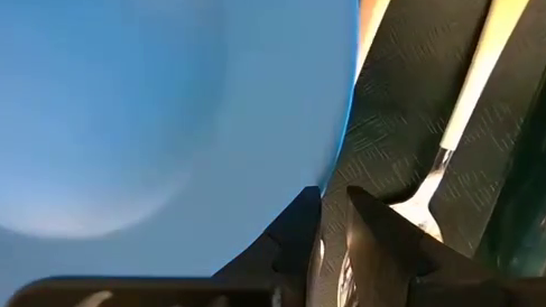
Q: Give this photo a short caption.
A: Gripper beside blue dish and cream-handled utensil
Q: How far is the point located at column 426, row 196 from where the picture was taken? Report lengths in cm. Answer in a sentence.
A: That's 12.3 centimetres.
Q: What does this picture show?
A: A robot's dark gripper is over a dark textured surface, beside a large smooth blue dish and a metal utensil with a cream-coloured handle.
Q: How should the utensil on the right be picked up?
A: Grip it across the middle of its pale handle, with the jaws closing on the two long sides.
